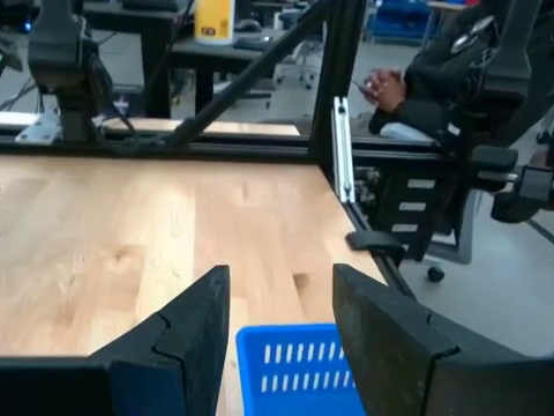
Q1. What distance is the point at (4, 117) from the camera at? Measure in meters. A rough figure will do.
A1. 0.56

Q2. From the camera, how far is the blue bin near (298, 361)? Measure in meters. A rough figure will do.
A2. 0.24

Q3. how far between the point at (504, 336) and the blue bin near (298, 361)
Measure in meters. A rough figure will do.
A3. 1.44

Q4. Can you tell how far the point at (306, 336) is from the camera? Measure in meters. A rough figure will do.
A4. 0.23

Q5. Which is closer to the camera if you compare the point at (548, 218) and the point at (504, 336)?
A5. point at (504, 336)

